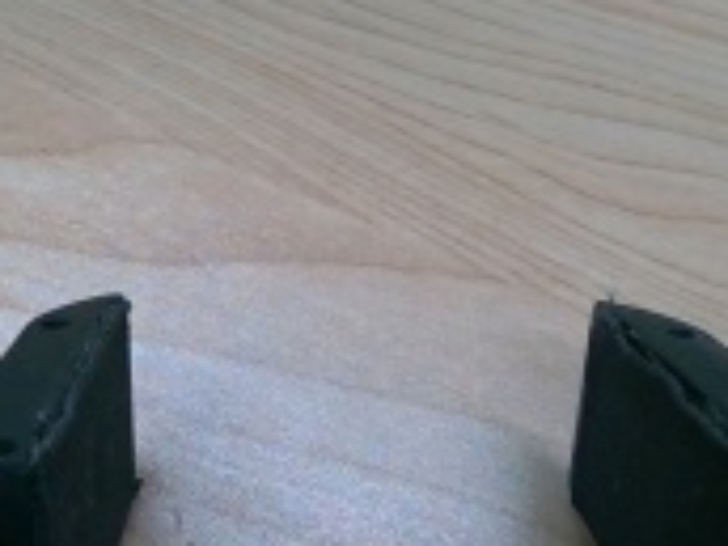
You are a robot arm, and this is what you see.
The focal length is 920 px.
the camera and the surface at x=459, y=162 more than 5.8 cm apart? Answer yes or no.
yes
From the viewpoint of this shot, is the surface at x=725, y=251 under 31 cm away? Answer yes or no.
yes
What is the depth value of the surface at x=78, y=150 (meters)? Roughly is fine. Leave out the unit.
0.14
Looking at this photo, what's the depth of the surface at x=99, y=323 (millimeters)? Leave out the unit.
82
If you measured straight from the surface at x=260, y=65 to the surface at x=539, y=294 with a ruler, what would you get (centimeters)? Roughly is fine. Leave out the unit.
6
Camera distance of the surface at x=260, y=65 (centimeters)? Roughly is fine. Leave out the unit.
15
